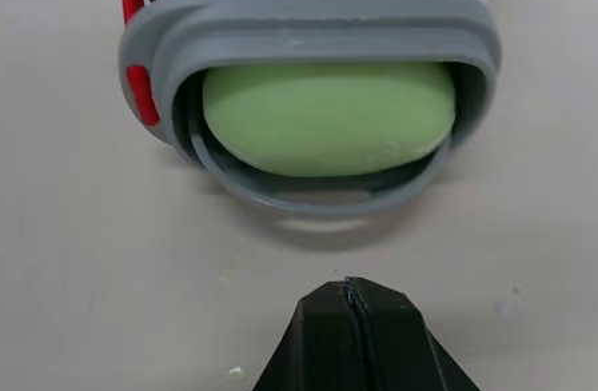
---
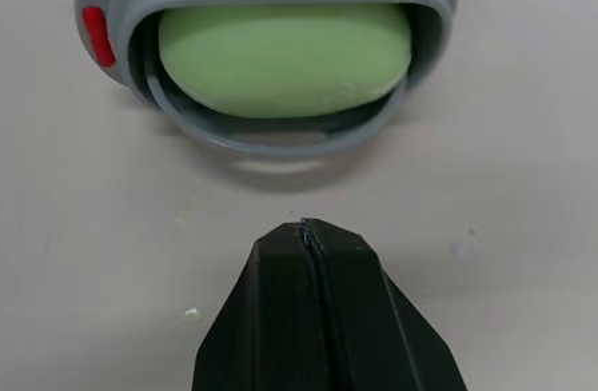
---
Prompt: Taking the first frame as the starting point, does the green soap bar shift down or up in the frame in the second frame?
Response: up

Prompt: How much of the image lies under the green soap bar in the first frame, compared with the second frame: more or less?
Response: less

